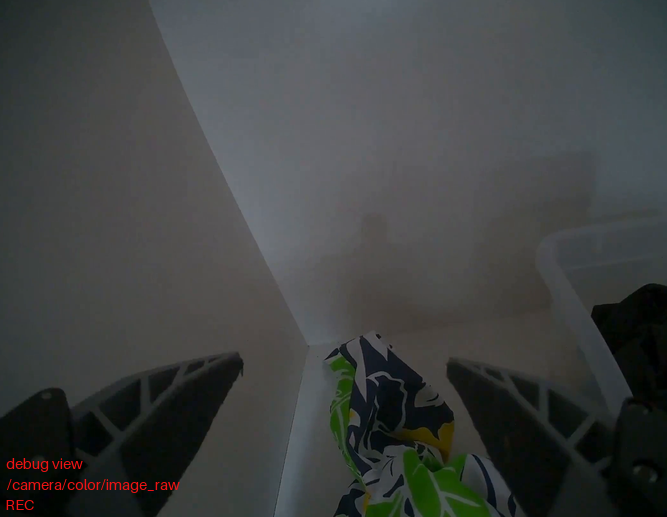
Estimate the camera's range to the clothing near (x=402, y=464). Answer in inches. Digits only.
7.8
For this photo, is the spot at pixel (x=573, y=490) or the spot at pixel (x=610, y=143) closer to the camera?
spot at pixel (x=573, y=490)
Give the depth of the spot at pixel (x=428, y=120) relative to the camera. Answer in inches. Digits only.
14.1
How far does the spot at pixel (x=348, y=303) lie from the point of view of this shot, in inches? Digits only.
20.6
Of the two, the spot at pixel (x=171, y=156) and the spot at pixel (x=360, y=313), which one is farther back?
spot at pixel (x=360, y=313)
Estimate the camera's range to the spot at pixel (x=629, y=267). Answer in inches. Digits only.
11.3
